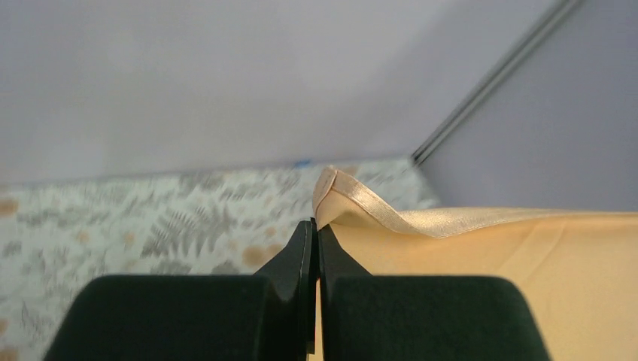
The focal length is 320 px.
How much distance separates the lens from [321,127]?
643 millimetres

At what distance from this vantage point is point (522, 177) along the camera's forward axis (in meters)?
0.712

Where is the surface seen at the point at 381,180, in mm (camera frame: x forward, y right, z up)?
(795, 148, 8)

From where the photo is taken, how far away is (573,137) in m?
0.628

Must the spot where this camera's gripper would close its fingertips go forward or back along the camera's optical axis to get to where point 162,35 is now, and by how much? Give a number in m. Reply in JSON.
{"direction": "forward", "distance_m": 0.218}

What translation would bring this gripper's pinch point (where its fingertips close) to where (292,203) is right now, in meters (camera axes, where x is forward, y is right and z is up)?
(0.498, -0.054, -0.020)

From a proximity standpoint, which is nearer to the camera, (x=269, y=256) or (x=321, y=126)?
(x=269, y=256)

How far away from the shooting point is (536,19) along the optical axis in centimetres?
62.1

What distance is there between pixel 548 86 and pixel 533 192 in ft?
0.729

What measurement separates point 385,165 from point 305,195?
268mm

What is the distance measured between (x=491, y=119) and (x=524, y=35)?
0.604ft

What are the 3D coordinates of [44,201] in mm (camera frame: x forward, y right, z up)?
(467, -403, -25)

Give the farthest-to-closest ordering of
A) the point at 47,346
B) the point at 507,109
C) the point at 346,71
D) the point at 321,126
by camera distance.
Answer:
the point at 507,109, the point at 321,126, the point at 346,71, the point at 47,346

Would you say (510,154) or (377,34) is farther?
(510,154)

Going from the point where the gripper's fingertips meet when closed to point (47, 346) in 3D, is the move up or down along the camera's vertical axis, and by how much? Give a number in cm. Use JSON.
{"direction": "down", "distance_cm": 17.3}

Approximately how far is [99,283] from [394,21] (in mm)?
537

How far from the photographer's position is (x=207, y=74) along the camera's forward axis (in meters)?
0.434

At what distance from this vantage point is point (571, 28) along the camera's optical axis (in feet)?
1.996

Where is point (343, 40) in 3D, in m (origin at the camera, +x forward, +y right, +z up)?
(0.479, 0.034, 0.212)

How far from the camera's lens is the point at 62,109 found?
1.290 feet

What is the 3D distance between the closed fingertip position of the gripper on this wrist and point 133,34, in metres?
0.341

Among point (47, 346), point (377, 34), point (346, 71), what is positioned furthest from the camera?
point (346, 71)

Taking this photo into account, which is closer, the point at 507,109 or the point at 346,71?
the point at 346,71

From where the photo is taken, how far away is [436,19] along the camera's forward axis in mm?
518

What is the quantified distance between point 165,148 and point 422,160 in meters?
0.672

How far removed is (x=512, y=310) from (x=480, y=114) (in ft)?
2.771

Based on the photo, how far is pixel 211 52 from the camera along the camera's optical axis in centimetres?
40.9
